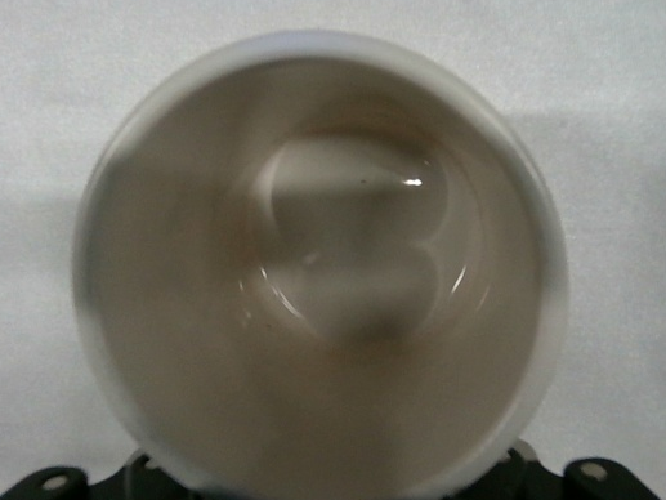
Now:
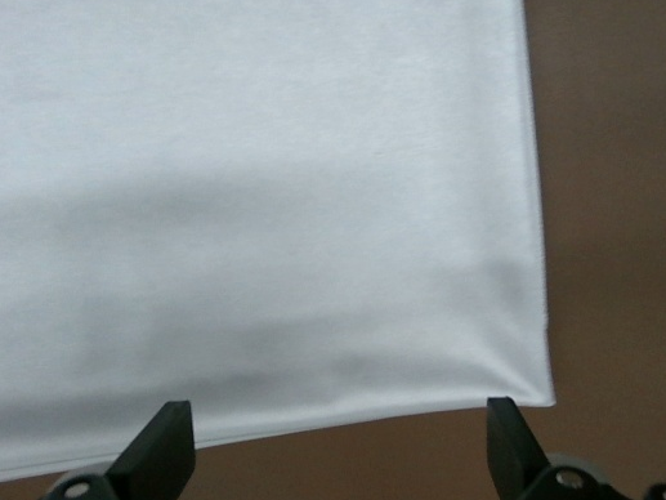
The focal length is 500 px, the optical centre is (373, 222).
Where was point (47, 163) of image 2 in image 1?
[58, 193]
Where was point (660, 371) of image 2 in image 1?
out of view
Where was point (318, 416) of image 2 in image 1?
out of view
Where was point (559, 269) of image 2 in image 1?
out of view
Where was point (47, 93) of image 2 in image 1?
[72, 98]
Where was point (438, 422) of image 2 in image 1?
out of view
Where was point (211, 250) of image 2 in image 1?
hidden
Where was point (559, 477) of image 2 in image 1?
on the gripper
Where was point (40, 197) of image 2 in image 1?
[43, 240]
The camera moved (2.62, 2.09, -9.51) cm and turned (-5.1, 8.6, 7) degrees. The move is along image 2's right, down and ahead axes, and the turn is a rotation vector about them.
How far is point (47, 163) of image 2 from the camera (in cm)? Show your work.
Match in image 1: (58, 193)
Lens distortion: small
Corrected for the turn = (58, 193) rotated by (5.1, -8.6, -7) degrees = (-65, 191)
Disparity in x = -65 - 47 = -112 px
Pixels from centre = -65 - 373 = -438 px
Depth = (focal length * move right - pixels from centre * move ahead) / disparity = (500 * 2.62 - (-438) * (-9.51)) / (-112) = (1310 - 4165.38) / (-112) = -2855.38 / (-112) = 25.5 cm
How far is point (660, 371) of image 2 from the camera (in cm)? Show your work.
Match in image 1: out of view, so can't triangulate
Depth: about 31.0 cm
